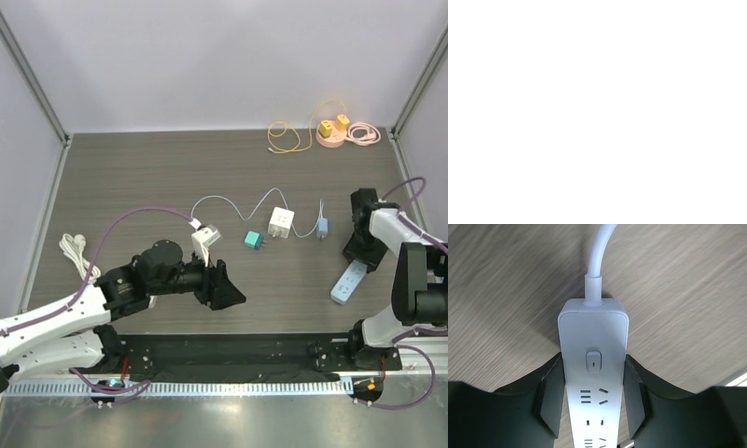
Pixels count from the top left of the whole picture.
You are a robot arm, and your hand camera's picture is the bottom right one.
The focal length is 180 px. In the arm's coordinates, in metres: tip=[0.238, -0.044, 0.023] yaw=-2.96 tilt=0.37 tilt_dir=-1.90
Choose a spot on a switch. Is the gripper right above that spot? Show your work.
Switch: pixel (594, 360)
Where the gripper would land: (594, 357)
Gap right in the image ≈ -0.004 m
Gap up in the image ≈ 0.013 m
Image right, in the arm's axes = (cos(yaw), sin(yaw)) = (cos(-2.96), sin(-2.96)) = (-0.984, -0.181)
Image up, in the arm's axes = (-sin(yaw), cos(yaw)) = (0.181, -0.984)
Move = gap right × image right + gap up × image up = -0.004 × (-0.984, -0.181) + 0.013 × (0.181, -0.984) = (0.006, -0.012) m
Target = tip + move = (0.238, -0.044) + (0.006, -0.012) = (0.244, -0.056) m
Length of the move = √(0.006² + (-0.012)²) = 0.013 m
Lined up (within 0.02 m)? 0.013 < 0.02, so yes
